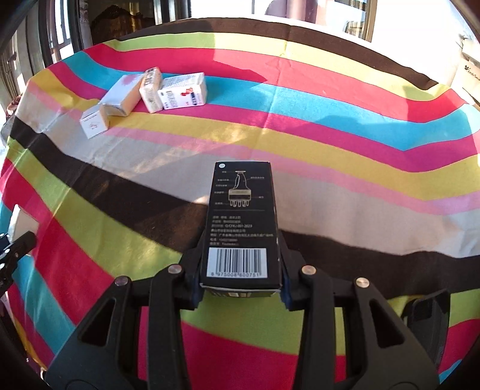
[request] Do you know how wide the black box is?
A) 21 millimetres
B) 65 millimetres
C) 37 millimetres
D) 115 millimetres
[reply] C
